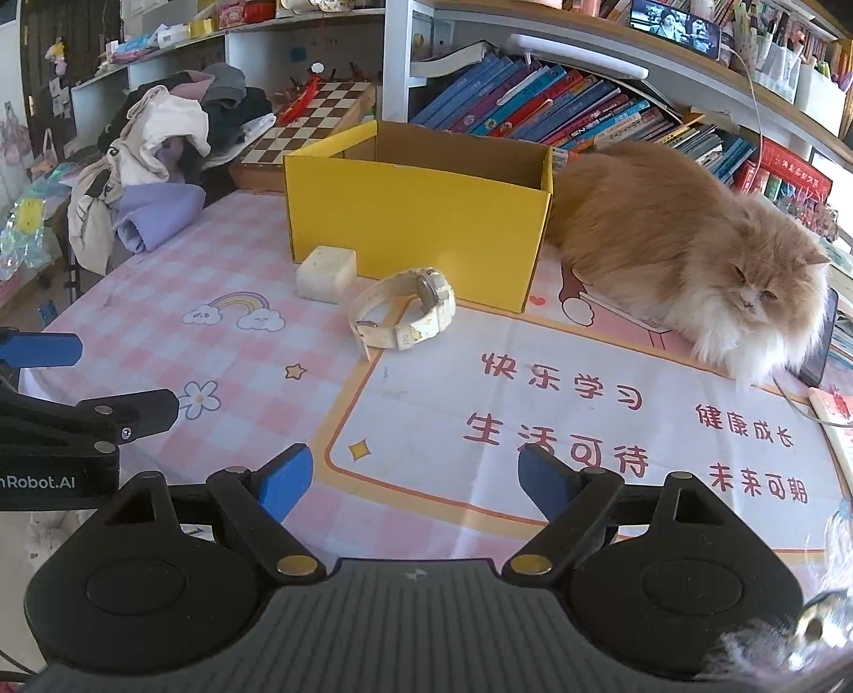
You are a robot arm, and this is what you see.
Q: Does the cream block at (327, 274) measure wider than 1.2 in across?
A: yes
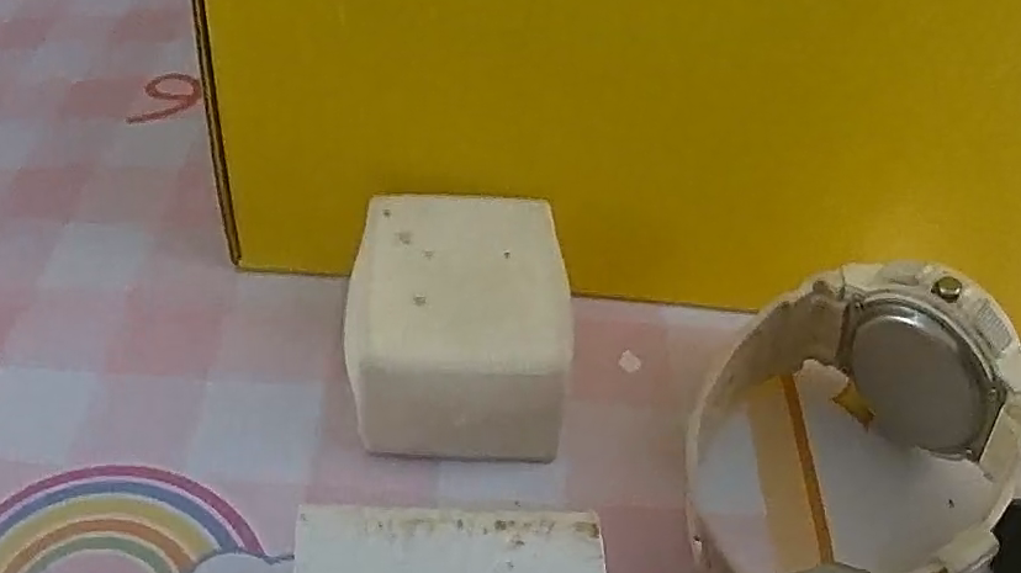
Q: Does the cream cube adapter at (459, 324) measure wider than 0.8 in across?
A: yes
